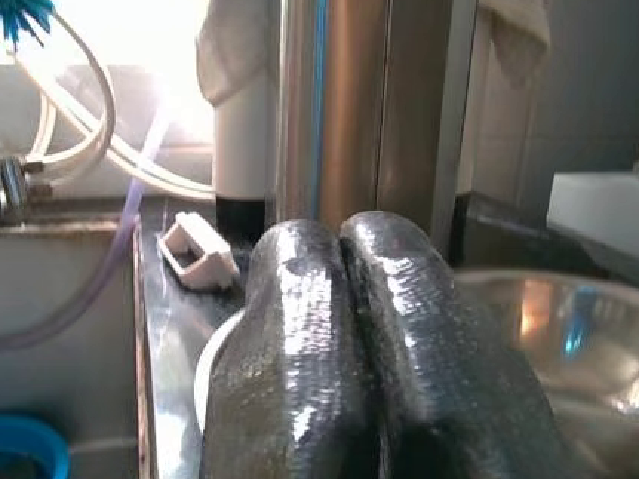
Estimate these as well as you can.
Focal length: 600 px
Tell me how far into the scene the bigger bowl at column 620, row 375 sits, measured from the camera.
The bigger bowl at column 620, row 375 sits about 0.225 m away.
Let me check the distance from the spot at pixel column 458, row 42 to the bigger bowl at column 620, row 375.
Roughly 0.177 m.
Along the viewing direction, how far away is the spot at pixel column 458, row 42?
Roughly 0.312 m.
Distance of the spot at pixel column 154, row 306 from the lens?
About 0.310 m from the camera.
Length of the straight line joining the spot at pixel column 154, row 306 and the spot at pixel column 107, row 478?
Estimated: 0.254 m.
I'd like the distance from the camera to the spot at pixel column 298, row 45.
The camera is 0.309 m from the spot at pixel column 298, row 45.
Let me know the depth of the spot at pixel column 107, row 478.
Around 0.480 m.
